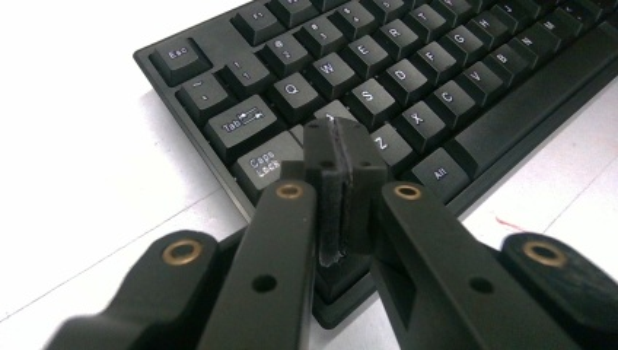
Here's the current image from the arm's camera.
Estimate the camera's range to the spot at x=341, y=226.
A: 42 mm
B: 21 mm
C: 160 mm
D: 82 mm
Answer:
D
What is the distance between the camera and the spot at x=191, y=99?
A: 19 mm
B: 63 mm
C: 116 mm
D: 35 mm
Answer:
C
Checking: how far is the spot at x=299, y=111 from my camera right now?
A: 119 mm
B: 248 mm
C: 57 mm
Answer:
A
